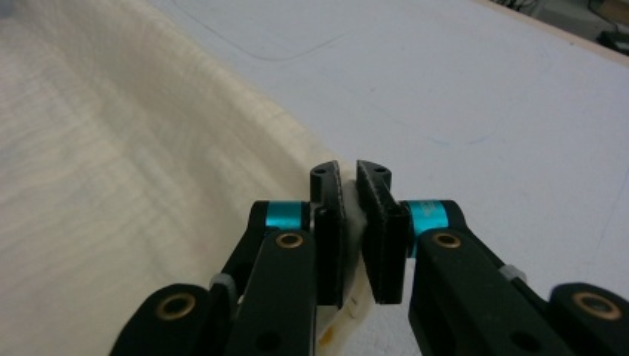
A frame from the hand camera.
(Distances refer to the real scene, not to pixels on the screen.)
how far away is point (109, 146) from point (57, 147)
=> About 2.6 centimeters apart.
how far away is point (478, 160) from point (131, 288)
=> About 18.1 centimeters apart.
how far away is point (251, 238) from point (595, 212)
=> About 18.4 centimeters apart.
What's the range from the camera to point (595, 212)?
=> 16.5 centimeters.
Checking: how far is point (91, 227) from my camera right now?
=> 13.9 centimeters.
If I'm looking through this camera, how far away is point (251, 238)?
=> Its depth is about 7.4 centimeters.
